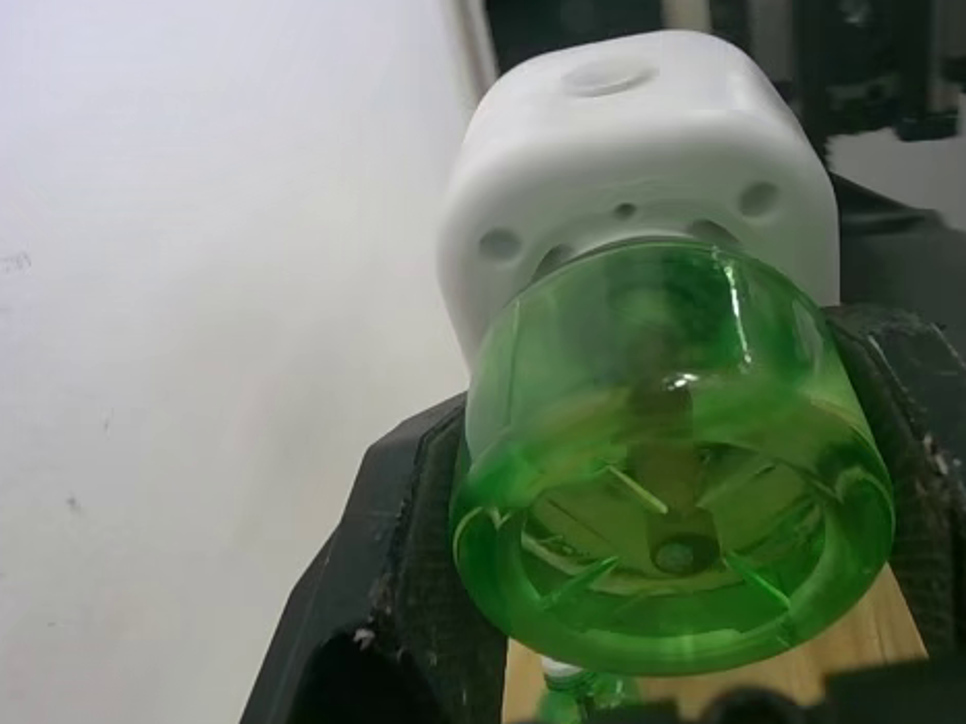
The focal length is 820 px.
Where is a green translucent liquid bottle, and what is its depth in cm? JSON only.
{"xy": [673, 501], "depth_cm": 8.0}
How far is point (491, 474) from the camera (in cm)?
7.5
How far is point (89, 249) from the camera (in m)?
0.349
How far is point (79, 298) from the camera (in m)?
0.342
